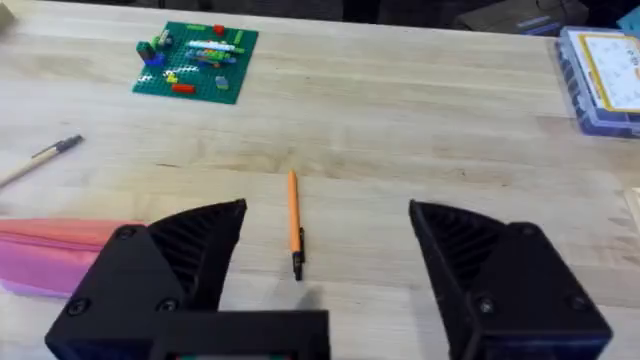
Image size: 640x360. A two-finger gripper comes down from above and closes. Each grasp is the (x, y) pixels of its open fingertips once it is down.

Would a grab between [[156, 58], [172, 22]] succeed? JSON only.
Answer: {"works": false, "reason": "finger_hits_object"}

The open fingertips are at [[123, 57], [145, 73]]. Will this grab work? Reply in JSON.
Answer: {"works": false, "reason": "slips"}

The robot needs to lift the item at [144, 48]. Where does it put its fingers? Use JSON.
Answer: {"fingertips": [[133, 54], [175, 64]]}

